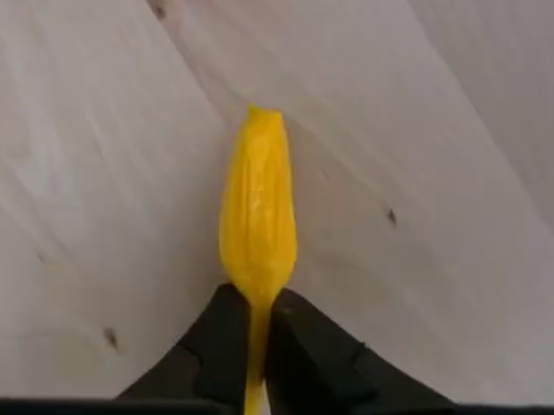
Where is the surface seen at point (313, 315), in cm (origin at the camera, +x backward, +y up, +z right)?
(-8.7, -1.9, 0.6)

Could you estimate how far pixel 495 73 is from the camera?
92 mm

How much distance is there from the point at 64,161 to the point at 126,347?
0.04 m

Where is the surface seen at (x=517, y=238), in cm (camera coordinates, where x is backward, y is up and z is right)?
(-9.4, -0.6, 4.3)

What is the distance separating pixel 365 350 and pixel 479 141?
0.04 m

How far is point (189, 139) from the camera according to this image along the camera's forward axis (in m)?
0.09

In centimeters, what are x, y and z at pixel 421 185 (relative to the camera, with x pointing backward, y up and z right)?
(-9.2, 0.4, 2.6)

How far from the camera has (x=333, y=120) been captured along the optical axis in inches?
3.53

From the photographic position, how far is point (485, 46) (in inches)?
3.59

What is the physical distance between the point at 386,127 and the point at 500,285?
3.6 cm

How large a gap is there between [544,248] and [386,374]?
0.05 meters

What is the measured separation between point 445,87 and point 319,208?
31 millimetres

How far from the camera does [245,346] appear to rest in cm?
7.6

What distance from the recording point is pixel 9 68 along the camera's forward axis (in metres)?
0.08

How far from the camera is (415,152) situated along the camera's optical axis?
91 millimetres

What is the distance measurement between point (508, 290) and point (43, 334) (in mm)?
89

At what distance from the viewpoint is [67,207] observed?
87mm

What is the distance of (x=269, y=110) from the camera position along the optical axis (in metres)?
0.09
